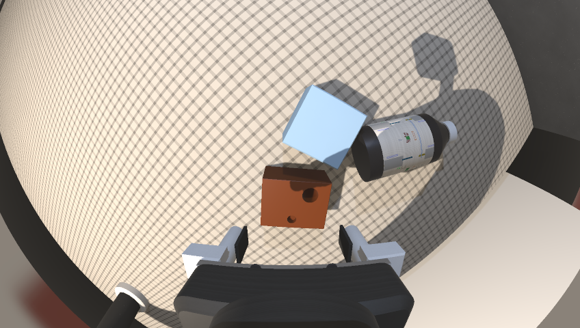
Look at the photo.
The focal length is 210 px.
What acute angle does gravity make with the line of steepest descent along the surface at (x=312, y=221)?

about 90 deg

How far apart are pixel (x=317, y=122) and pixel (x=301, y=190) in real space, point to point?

about 3 in

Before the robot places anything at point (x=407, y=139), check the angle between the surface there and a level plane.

about 26 deg

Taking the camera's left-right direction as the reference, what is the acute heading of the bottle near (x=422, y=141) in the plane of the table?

about 14 deg

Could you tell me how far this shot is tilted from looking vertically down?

about 17 deg

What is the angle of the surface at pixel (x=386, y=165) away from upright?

about 75 deg

